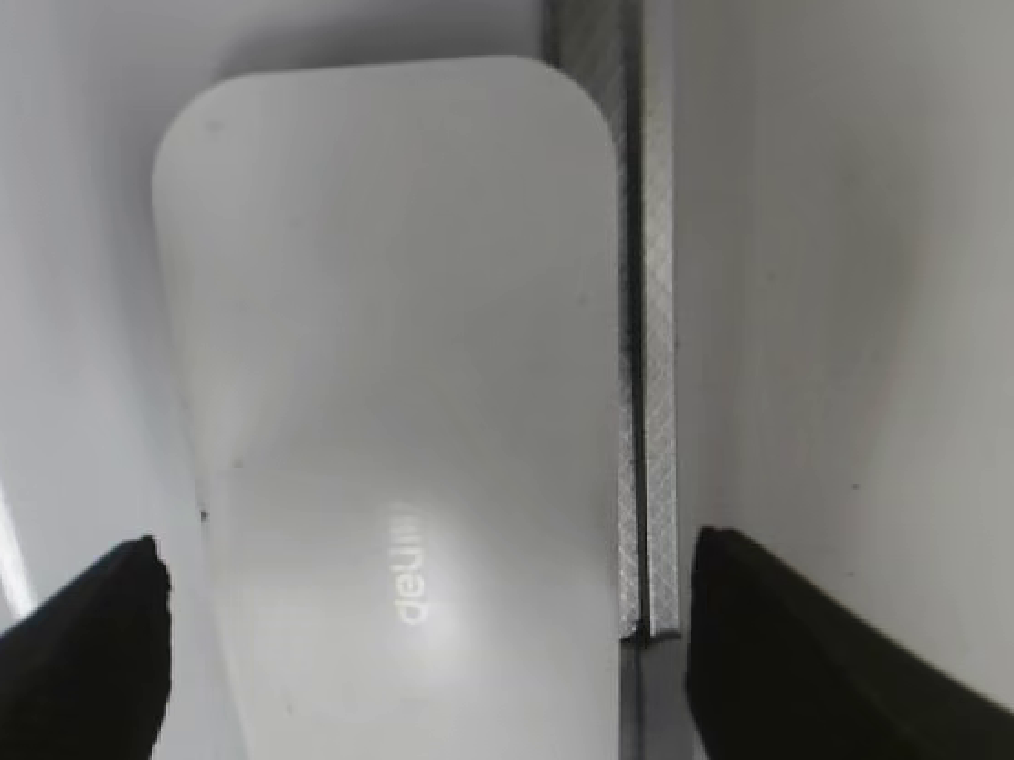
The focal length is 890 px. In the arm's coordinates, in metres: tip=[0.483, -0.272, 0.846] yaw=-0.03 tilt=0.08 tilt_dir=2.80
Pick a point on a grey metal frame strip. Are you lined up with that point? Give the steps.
Grey metal frame strip: at (634, 368)
Going straight down, the gripper lands at: (432, 516)
Error right in the picture ≈ 0.035 m
Error up in the picture ≈ 0.014 m
Picture right, in the arm's axes = (cos(yaw), sin(yaw)) = (cos(-0.03), sin(-0.03)) = (1.000, -0.030)
Picture up, in the arm's axes = (-sin(yaw), cos(yaw)) = (0.030, 1.000)
Move = error right × picture right + error up × picture up = 0.035 × (1.000, -0.030) + 0.014 × (0.030, 1.000) = (0.035, 0.013) m
Goal = tip + move = (0.483, -0.272) + (0.035, 0.013) = (0.518, -0.259) m
Distance to move = √(0.035² + 0.013²) = 0.037 m
Lined up (within 0.02 m)? 0.037 ≥ 0.02, so no
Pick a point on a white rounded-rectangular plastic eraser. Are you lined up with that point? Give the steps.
White rounded-rectangular plastic eraser: at (395, 459)
Going straight down, the gripper lands at: (432, 516)
Error right in the picture ≈ -0.006 m
Error up in the picture ≈ 0.010 m
Picture right, in the arm's axes = (cos(yaw), sin(yaw)) = (cos(-0.03), sin(-0.03)) = (1.000, -0.030)
Picture up, in the arm's axes = (-sin(yaw), cos(yaw)) = (0.030, 1.000)
Move = error right × picture right + error up × picture up = -0.006 × (1.000, -0.030) + 0.010 × (0.030, 1.000) = (-0.006, 0.010) m
Goal = tip + move = (0.483, -0.272) + (-0.006, 0.010) = (0.477, -0.262) m
Distance to move = √((-0.006)² + 0.010²) = 0.012 m
Lined up (within 0.02 m)? 0.012 < 0.02, so yes
